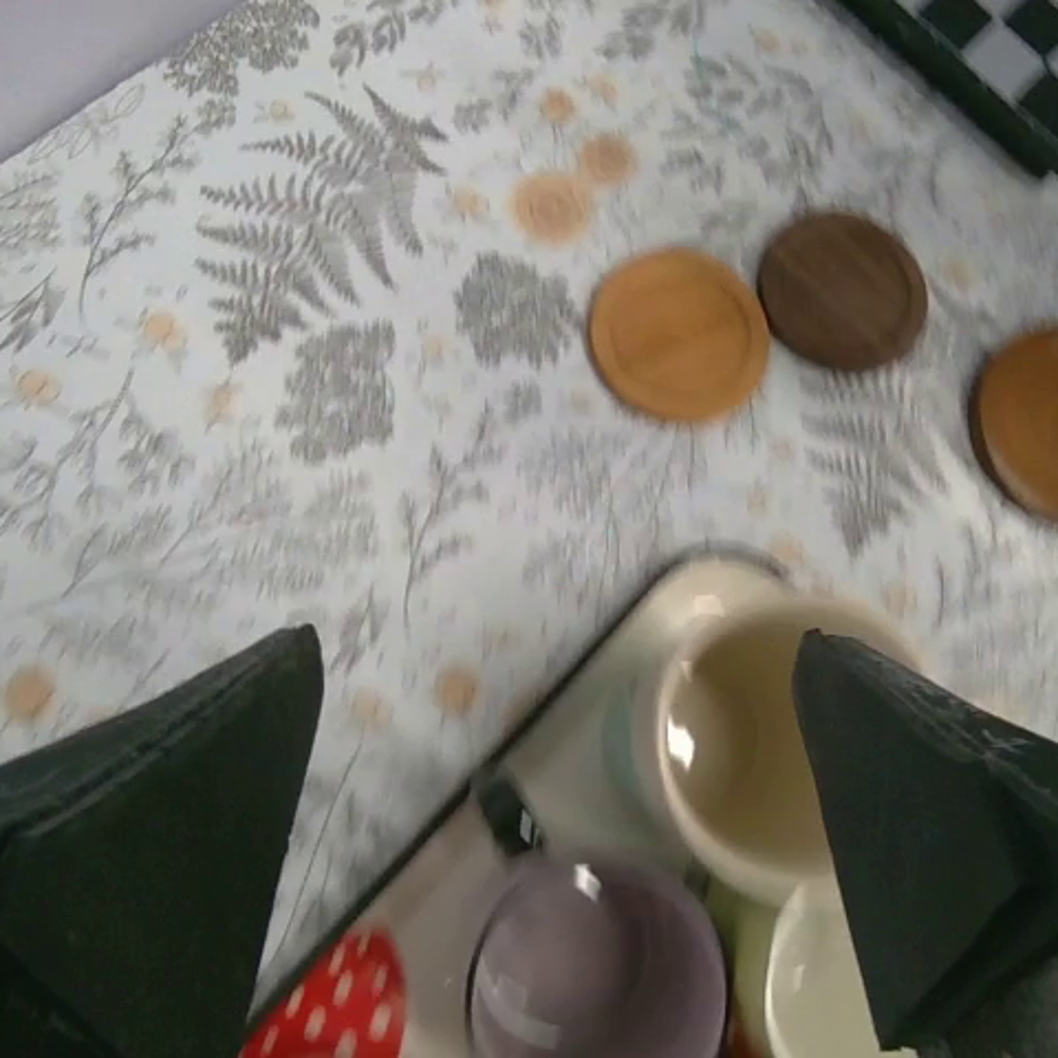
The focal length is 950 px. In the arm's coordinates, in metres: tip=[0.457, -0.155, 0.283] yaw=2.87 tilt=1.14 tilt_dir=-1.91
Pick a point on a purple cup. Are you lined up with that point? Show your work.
Purple cup: pixel (598, 970)
Spot straight below the gripper: (476, 746)
Error right in the image ~ 0.041 m
Error up in the image ~ -0.079 m
Image right, in the arm's axes = (cos(yaw), sin(yaw)) = (cos(2.87), sin(2.87)) = (-0.963, 0.268)
Image up, in the arm's axes = (-sin(yaw), cos(yaw)) = (-0.268, -0.963)
Move = error right * image right + error up * image up = 0.041 * (-0.963, 0.268) + (-0.079) * (-0.268, -0.963) = (-0.018, 0.087) m
New position = tip + move = (0.457, -0.155) + (-0.018, 0.087) = (0.439, -0.068) m
Distance to move = sqrt((-0.018)**2 + 0.087**2) = 0.089 m
Lined up (within 0.02 m)? 0.089 >= 0.02, so no
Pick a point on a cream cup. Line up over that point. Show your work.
Cream cup: pixel (748, 739)
Spot straight below the gripper: (476, 746)
Error right in the image ~ 0.094 m
Error up in the image ~ 0.000 m
Image right, in the arm's axes = (cos(yaw), sin(yaw)) = (cos(2.87), sin(2.87)) = (-0.963, 0.268)
Image up, in the arm's axes = (-sin(yaw), cos(yaw)) = (-0.268, -0.963)
Move = error right * image right + error up * image up = 0.094 * (-0.963, 0.268) + 0.000 * (-0.268, -0.963) = (-0.091, 0.025) m
New position = tip + move = (0.457, -0.155) + (-0.091, 0.025) = (0.366, -0.130) m
Distance to move = sqrt((-0.091)**2 + 0.025**2) = 0.094 m
Already lined up (within 0.02 m)? 0.094 >= 0.02, so no
